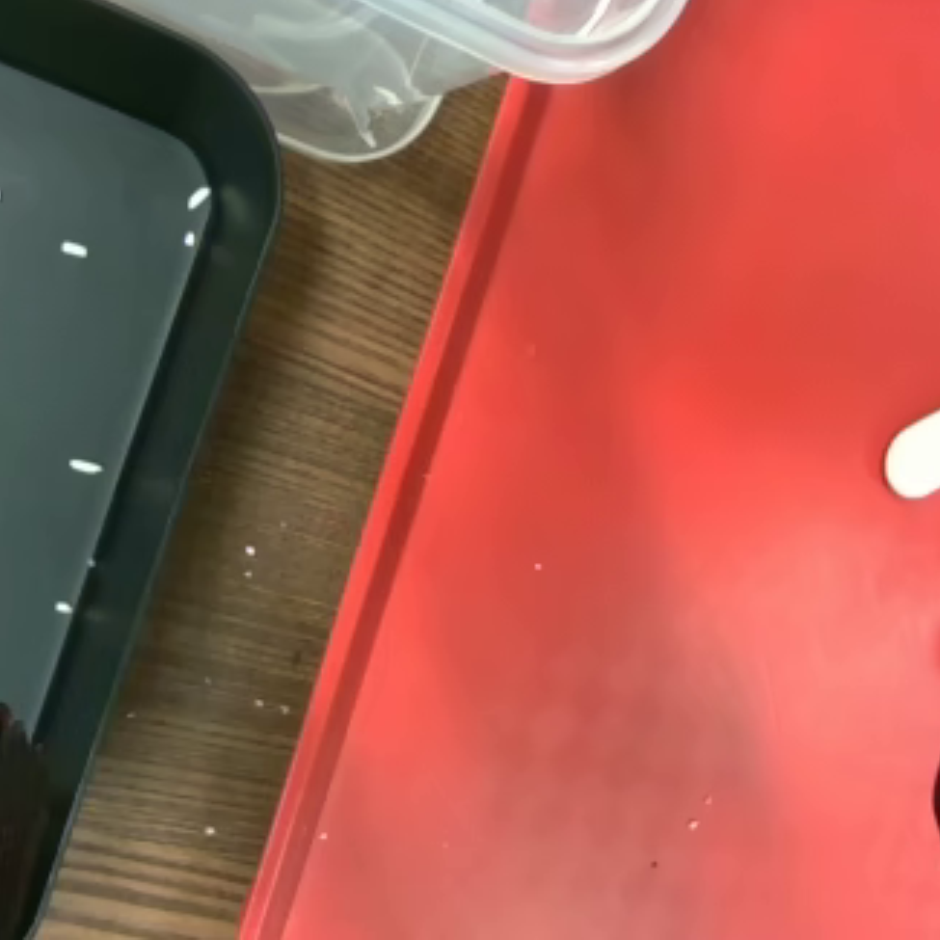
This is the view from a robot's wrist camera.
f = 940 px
[request] Would 7 cm of travel straight ahead put the fingertips short of the black tray at 143,478? Write 1 for yes and 0 for no.
[reply] 1
[request] in the frame, does the red tray at 724,478 sit left or right of the black tray at 143,478?
[reply] right
[request] Does a 8.4 cm forward stroke of the gripper carry the fingertips past the red tray at 724,478? Write 1 for yes and 0 for no.
[reply] 0
